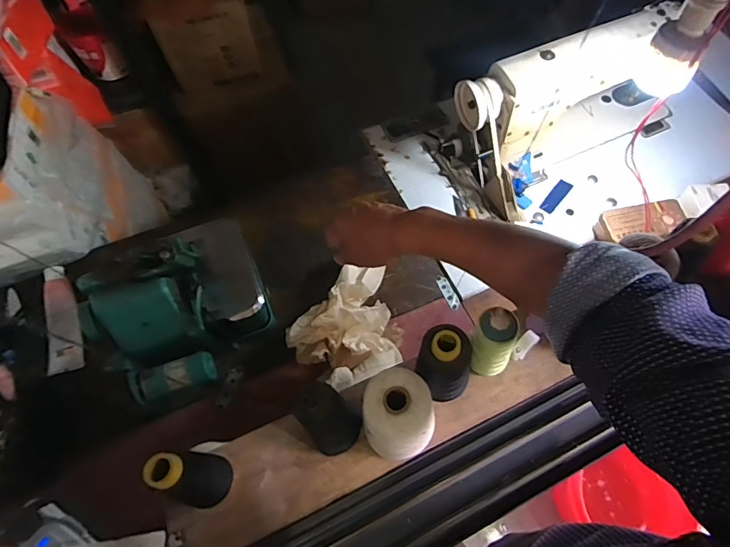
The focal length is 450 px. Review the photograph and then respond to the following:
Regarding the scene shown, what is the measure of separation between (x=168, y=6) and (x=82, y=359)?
98.8 centimetres

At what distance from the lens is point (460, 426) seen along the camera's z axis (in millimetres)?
477

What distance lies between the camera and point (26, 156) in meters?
0.788

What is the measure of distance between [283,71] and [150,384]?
1.299m

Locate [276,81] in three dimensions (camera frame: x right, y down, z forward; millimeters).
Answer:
(-303, -673, 1624)

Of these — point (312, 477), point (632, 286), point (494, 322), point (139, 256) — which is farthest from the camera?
point (139, 256)

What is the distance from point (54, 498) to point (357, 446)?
479mm

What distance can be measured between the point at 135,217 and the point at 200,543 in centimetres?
89.8

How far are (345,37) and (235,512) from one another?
85.12 inches

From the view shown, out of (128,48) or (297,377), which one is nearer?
(297,377)

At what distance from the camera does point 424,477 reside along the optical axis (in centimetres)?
46.8

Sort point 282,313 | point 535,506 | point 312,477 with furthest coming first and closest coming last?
point 535,506 → point 282,313 → point 312,477

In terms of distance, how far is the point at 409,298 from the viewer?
2.637ft

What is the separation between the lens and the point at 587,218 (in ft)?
2.846

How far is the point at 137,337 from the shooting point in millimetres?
677

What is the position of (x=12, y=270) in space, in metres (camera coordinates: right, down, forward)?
(-0.582, -0.005, 0.817)

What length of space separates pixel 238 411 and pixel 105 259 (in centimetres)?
29.3

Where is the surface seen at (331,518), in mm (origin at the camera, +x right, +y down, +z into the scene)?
(-32, 247, 460)

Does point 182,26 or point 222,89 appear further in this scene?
point 222,89

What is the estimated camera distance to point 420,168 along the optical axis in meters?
0.943

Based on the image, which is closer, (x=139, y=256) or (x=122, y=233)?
(x=139, y=256)

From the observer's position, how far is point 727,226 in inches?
18.63

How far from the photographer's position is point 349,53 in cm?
219.4
